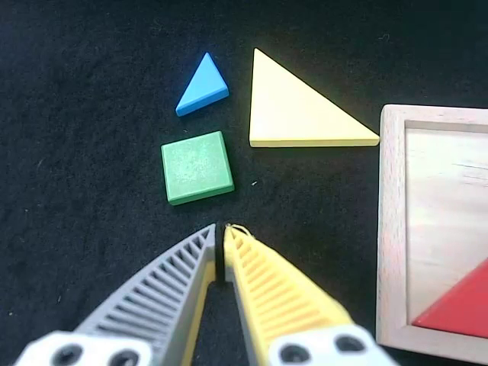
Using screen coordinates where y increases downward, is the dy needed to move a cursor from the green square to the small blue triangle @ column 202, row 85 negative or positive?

negative

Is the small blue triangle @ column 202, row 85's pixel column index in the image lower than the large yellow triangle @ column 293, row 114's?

yes

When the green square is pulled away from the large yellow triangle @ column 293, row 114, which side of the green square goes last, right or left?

right

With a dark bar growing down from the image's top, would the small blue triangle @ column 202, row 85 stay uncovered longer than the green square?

no

